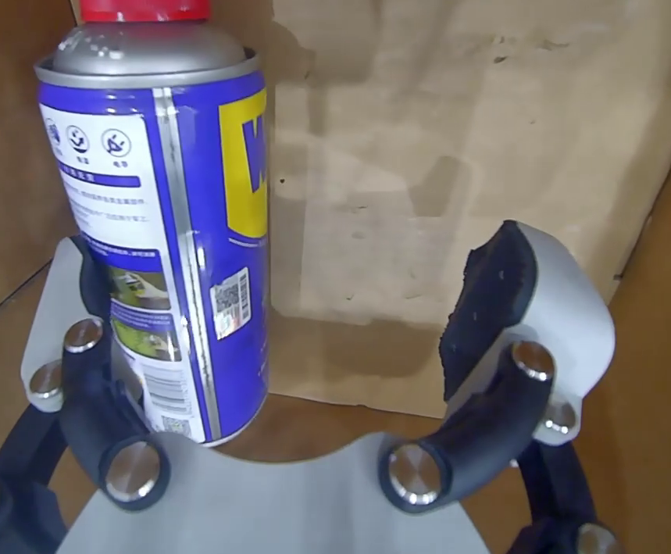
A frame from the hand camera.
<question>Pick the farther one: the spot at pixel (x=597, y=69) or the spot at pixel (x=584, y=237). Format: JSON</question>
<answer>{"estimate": "spot at pixel (x=584, y=237)"}</answer>
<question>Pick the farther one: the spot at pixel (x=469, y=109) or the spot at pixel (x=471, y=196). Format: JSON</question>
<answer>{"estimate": "spot at pixel (x=471, y=196)"}</answer>
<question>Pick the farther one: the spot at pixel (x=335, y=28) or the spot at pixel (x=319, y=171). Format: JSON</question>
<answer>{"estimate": "spot at pixel (x=319, y=171)"}</answer>
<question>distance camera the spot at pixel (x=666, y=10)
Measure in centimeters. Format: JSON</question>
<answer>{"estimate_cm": 10.2}</answer>
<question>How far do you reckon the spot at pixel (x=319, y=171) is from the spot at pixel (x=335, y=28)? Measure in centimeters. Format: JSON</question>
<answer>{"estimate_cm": 5.3}</answer>
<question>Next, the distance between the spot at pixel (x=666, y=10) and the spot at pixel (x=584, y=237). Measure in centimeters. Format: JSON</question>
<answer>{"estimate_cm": 8.2}</answer>
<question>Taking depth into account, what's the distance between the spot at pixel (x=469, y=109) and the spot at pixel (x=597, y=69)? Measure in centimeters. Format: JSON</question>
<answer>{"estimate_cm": 4.1}</answer>
